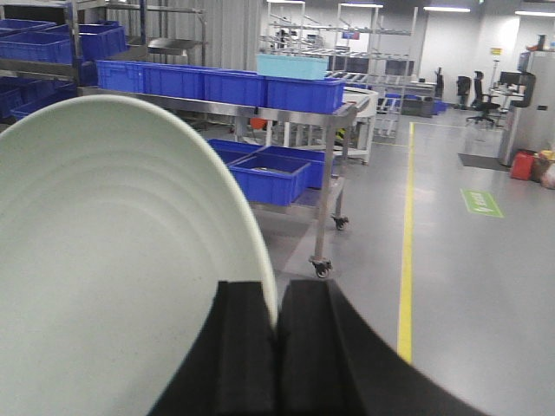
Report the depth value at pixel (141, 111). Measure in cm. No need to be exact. 16 cm
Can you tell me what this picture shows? A smooth off-white rounded object is held up close by a dark gripper, with metal racks of blue bins and a grey floor with a yellow line in a large indoor space behind it.
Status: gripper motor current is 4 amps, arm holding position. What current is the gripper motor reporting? The gripper motor is reporting 4 amps.
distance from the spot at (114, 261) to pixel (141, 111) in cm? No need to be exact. 6 cm
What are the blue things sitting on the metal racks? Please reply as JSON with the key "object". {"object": "plastic bins"}
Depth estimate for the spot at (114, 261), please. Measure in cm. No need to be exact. 17 cm
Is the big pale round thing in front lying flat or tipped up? It is tipped up rather than lying flat.
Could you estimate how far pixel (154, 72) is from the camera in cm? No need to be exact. 204 cm
